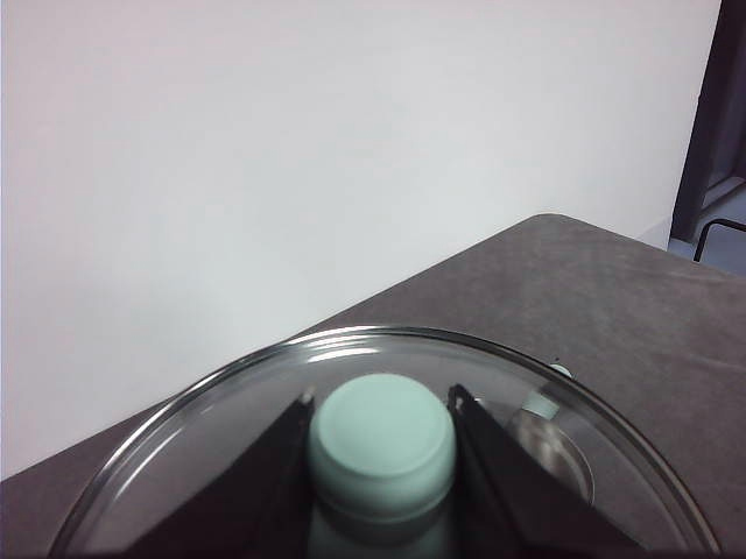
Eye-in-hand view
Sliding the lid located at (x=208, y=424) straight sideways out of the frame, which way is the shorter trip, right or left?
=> Left
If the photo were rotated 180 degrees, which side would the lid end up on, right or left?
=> Right
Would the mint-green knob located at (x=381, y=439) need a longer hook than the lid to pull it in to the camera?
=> No
